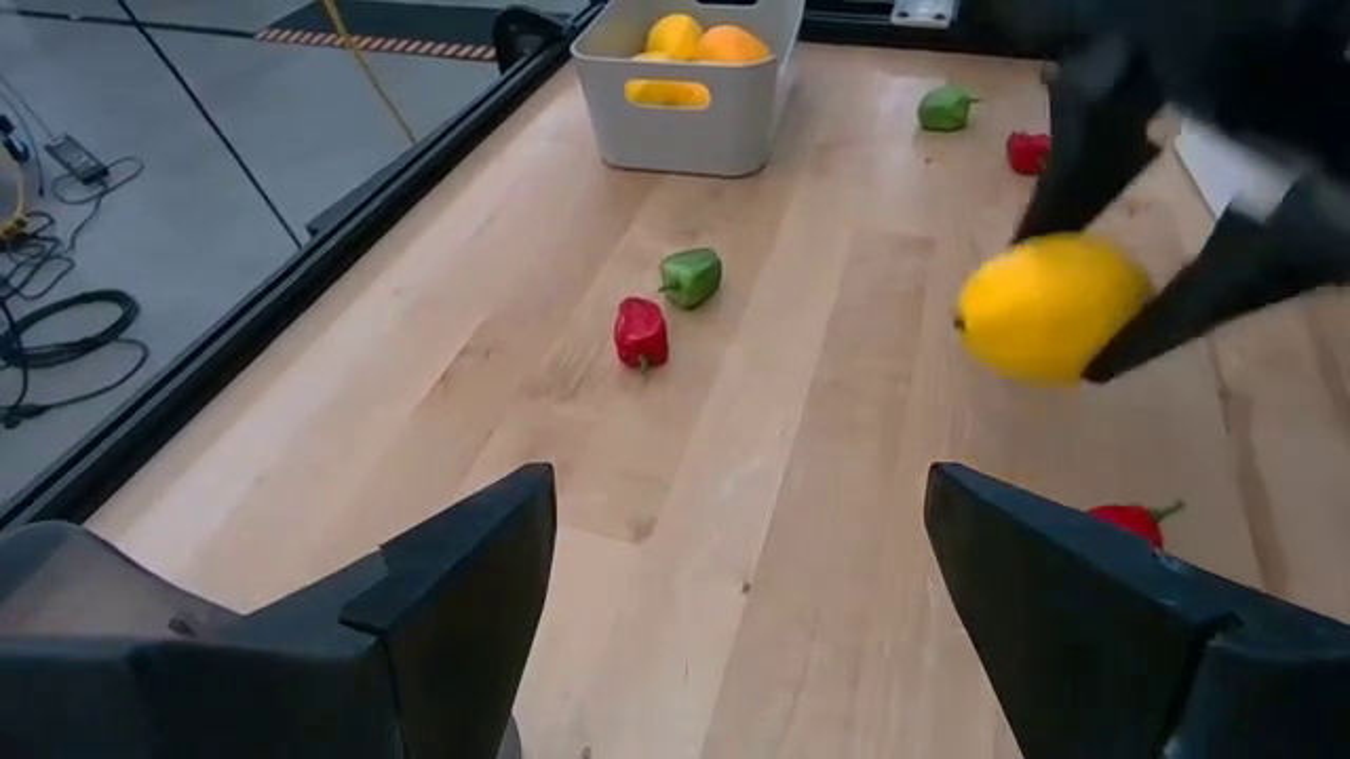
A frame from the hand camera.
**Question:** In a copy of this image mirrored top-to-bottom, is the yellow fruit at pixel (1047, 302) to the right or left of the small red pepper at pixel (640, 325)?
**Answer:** Right.

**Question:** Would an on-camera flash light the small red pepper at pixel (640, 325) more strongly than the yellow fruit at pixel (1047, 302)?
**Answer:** No.

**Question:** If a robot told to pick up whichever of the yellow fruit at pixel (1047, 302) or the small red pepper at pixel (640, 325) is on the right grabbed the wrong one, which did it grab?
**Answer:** The small red pepper.

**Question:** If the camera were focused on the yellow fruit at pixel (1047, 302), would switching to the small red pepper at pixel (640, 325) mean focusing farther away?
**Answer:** Yes.

